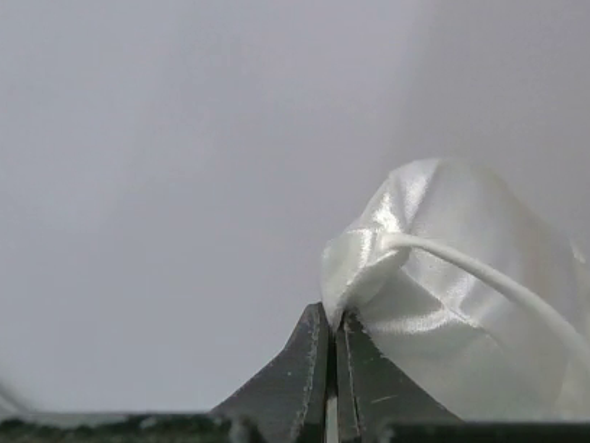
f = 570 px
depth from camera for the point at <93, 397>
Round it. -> 90 cm.
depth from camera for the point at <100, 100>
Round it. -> 62 cm.
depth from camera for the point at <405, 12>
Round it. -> 51 cm.
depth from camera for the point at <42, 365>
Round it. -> 88 cm.
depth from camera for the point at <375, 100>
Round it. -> 56 cm.
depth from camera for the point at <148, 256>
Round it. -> 72 cm.
